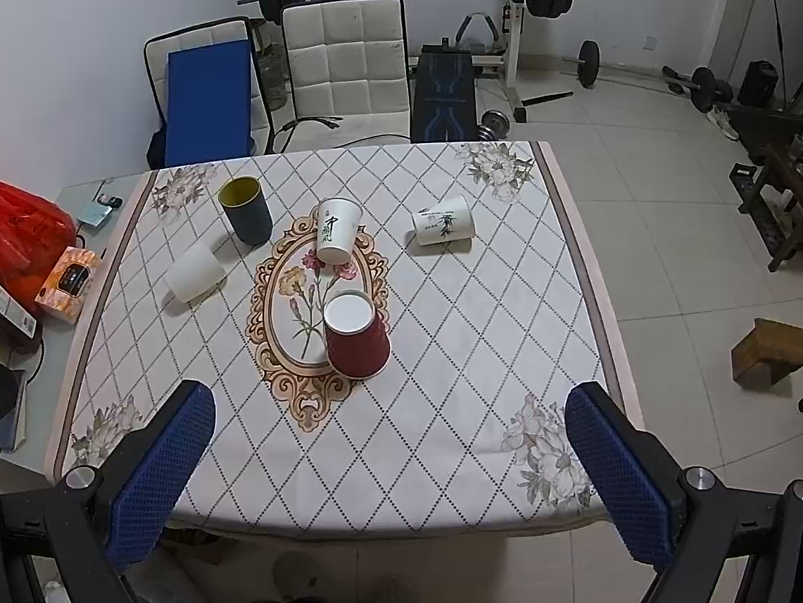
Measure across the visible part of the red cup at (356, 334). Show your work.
Real size ~ 7.8 cm
Opposite edges: (325, 342), (385, 327)
Size in pixels = sqrt((385 - 325)**2 + (342 - 327)**2) = 62 px
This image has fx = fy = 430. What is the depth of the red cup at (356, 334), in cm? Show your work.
Depth = focal length * real size / size in pixels = 430 * 7.8 / 62 = 54.1 cm
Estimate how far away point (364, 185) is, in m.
0.831
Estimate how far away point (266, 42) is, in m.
2.046
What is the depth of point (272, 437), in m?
0.550
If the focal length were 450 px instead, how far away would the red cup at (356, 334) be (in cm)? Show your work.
Depth = focal length * real size / size in pixels = 450 * 7.8 / 62 = 56.6 cm
